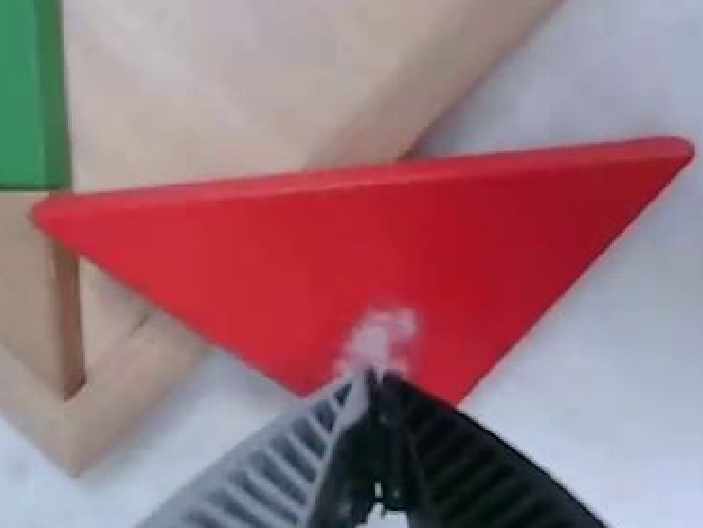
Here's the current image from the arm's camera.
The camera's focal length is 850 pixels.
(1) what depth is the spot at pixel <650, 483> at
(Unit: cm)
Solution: Approx. 14.1 centimetres.
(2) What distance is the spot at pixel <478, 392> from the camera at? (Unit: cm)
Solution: Approx. 14.3 centimetres.
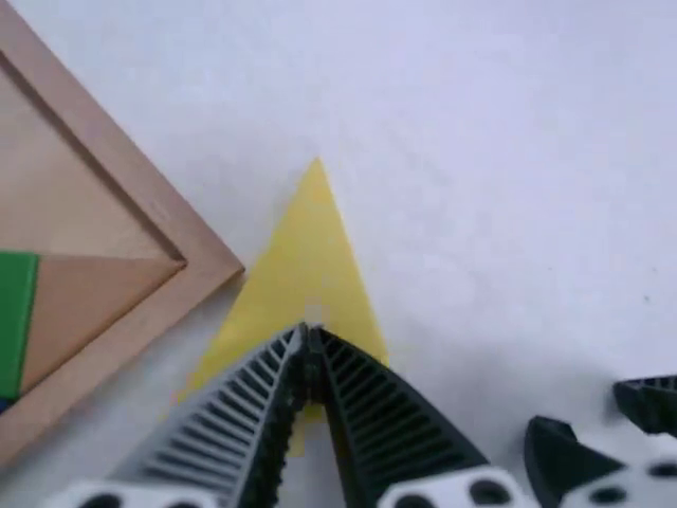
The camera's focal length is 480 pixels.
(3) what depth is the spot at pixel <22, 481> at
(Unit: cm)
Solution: Approx. 11.9 centimetres.
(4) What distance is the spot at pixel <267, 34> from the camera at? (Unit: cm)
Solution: Approx. 14.8 centimetres.
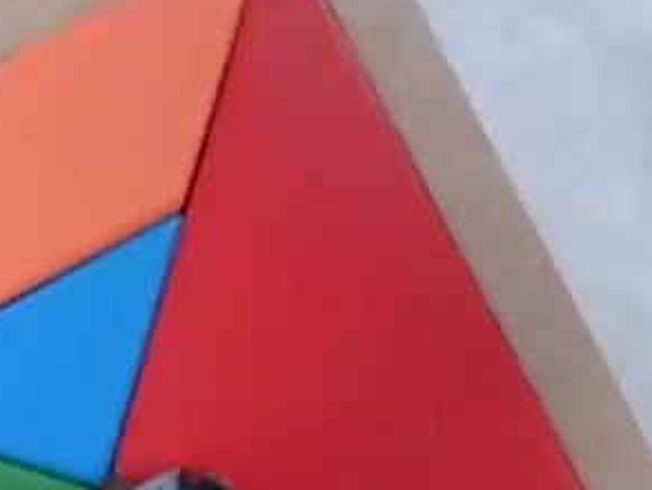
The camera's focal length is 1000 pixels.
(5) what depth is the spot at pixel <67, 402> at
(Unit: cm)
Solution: Approx. 12.1 centimetres.
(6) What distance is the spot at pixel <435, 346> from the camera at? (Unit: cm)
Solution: Approx. 12.4 centimetres.
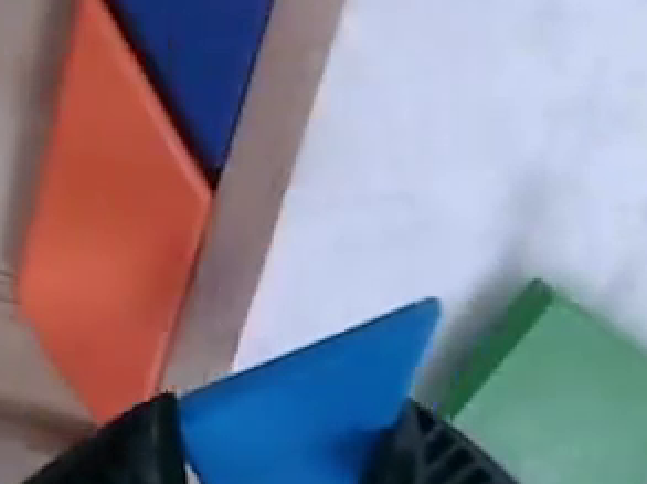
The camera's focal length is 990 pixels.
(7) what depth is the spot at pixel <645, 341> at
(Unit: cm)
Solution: Approx. 16.4 centimetres.
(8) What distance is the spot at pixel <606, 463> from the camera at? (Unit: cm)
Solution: Approx. 16.0 centimetres.
